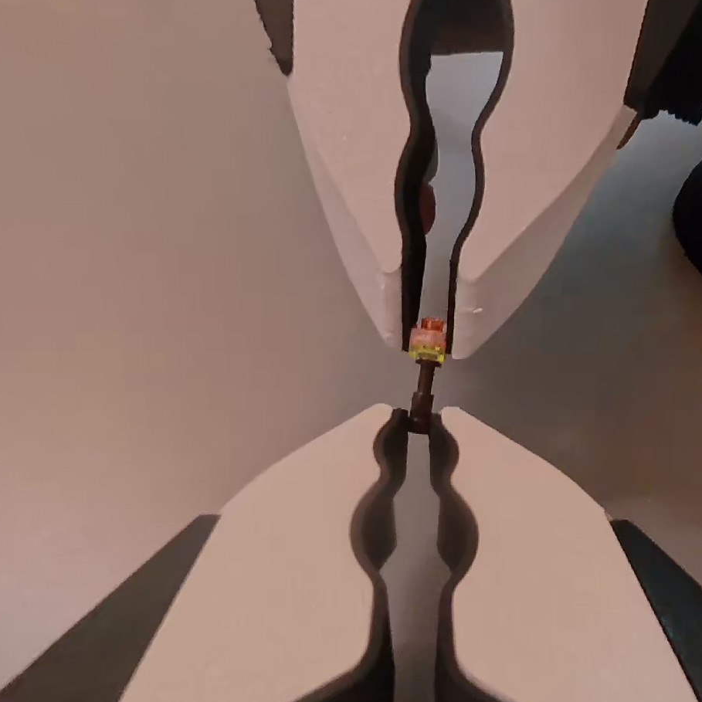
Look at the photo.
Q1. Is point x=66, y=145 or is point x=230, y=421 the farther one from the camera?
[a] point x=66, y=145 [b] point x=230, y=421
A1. a

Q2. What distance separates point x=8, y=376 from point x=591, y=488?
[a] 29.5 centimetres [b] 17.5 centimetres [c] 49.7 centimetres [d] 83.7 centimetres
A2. b

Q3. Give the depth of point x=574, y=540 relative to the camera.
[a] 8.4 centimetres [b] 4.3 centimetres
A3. a

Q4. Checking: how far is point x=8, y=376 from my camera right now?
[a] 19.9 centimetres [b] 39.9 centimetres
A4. a

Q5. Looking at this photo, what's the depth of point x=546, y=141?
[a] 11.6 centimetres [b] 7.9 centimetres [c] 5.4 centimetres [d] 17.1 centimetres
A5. a

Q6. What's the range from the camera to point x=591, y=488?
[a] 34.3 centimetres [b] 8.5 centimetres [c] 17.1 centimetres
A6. c

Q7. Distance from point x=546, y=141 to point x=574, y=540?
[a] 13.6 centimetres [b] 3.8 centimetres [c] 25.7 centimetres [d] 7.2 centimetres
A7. d

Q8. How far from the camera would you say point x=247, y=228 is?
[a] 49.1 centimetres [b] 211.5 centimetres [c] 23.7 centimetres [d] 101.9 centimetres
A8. c

